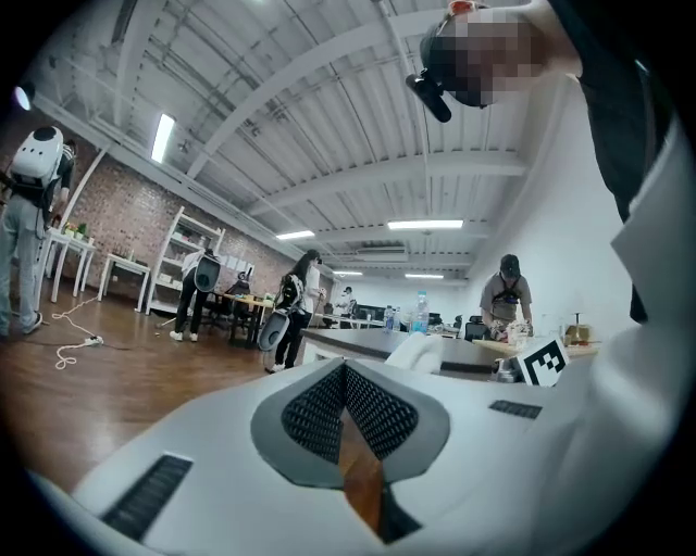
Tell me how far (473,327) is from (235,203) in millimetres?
6839

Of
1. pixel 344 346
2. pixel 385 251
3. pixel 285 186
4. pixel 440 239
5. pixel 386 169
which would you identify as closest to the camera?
pixel 344 346

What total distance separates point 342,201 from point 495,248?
363.9 centimetres

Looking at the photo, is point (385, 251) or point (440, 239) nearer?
point (440, 239)

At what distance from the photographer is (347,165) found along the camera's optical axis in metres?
2.343

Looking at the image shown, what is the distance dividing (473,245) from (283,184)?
496.6cm

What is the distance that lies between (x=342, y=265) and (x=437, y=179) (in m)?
3.988

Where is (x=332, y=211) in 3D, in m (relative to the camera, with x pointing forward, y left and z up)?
(3.729, 0.330, 1.501)

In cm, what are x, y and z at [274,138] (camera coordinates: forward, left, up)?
(191.9, 107.3, 204.5)

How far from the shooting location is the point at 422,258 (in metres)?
4.906

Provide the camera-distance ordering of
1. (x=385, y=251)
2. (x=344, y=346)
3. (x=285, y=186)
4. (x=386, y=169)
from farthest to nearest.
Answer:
(x=385, y=251), (x=285, y=186), (x=386, y=169), (x=344, y=346)

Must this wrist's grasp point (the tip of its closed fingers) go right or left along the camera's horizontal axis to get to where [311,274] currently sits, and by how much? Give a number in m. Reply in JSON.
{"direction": "left", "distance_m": 0.415}

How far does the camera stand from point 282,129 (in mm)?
1774

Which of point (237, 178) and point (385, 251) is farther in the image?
point (385, 251)

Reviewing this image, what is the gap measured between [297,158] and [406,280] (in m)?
4.536

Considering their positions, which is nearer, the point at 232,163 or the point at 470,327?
the point at 232,163

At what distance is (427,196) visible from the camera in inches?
85.13

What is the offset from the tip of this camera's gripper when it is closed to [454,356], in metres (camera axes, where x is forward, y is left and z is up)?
(0.310, -0.325, -0.203)

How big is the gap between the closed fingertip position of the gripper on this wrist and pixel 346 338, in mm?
517

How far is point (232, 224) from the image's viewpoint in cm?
367.7

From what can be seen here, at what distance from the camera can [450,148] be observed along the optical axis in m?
1.645

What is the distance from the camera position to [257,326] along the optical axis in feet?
9.001

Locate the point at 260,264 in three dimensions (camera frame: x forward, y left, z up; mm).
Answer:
(4661, 2616, 300)

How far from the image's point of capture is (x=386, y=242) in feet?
15.664

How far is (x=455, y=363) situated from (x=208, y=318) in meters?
4.625

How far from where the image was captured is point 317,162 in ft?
7.709

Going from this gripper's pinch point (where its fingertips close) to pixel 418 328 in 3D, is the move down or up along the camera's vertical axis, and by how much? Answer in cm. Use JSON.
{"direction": "down", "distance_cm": 14.9}
